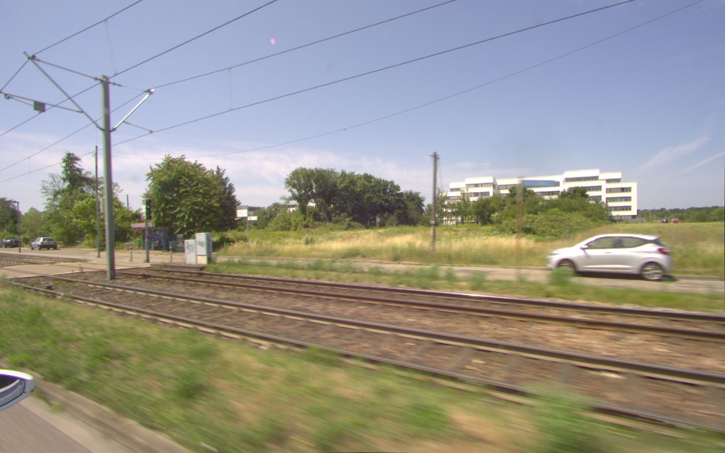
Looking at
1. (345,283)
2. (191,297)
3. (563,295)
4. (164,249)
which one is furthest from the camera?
(164,249)

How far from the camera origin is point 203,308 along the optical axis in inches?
342

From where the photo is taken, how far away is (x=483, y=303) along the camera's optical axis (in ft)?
28.8

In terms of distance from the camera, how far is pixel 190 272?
15.6 meters

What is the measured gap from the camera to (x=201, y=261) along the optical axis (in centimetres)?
1735

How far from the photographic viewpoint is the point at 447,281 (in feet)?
36.4

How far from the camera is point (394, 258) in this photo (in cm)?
1935

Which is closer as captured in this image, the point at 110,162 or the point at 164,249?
the point at 110,162

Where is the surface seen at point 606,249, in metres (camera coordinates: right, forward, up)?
(9.00, 13.69, -0.58)

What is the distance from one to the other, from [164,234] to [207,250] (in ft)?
67.2

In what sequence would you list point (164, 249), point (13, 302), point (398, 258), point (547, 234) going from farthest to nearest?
1. point (164, 249)
2. point (547, 234)
3. point (398, 258)
4. point (13, 302)

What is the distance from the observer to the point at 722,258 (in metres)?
13.4

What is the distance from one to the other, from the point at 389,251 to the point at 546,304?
14.1 m

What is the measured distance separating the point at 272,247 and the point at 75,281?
13.2 metres

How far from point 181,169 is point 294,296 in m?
26.4

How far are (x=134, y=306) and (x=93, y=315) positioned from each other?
1.73 meters

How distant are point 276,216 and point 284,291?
7023cm

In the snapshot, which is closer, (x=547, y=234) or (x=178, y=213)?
(x=547, y=234)

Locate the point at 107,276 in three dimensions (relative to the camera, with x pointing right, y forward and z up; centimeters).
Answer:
(-992, 1438, -161)

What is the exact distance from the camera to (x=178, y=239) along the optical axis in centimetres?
3242

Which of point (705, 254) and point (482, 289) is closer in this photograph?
point (482, 289)

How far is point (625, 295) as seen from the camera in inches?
332

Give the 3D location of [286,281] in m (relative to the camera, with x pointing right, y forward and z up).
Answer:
(-2.56, 12.50, -1.55)
